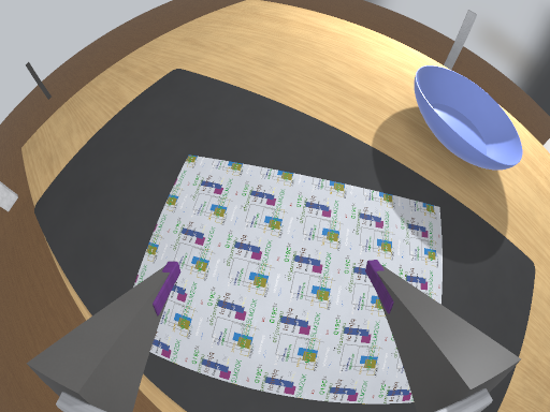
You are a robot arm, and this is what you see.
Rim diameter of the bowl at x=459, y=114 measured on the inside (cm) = 19.6
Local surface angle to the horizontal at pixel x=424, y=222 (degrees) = 0
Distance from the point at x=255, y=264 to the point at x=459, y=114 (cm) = 39.9
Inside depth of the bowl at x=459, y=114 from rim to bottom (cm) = 5.1
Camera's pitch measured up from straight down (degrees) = 26
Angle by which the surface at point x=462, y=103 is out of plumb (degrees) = 48
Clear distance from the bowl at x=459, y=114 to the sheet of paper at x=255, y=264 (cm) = 7.4
